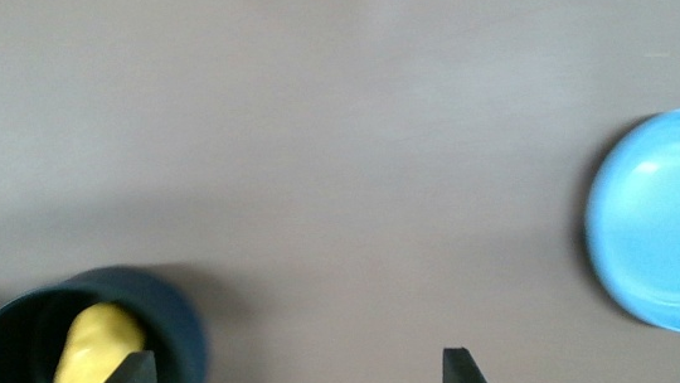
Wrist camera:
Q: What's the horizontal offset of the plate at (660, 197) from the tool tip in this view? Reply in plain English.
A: Measured sideways from the fingers, the position of the plate at (660, 197) is 30.3cm right.
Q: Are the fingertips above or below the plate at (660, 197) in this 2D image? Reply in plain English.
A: In the 2D image, the fingertips are below the plate at (660, 197).
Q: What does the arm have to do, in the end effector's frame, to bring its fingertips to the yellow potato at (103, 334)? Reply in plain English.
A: In gripper coordinates, the offset from the fingertips to the yellow potato at (103, 334) is 16.7cm left, 8.7cm down and 21.0cm forward.
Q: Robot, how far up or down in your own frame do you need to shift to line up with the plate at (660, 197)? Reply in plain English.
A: Relative to where the jaws point in the wrist view, the plate at (660, 197) is 1.4cm up.
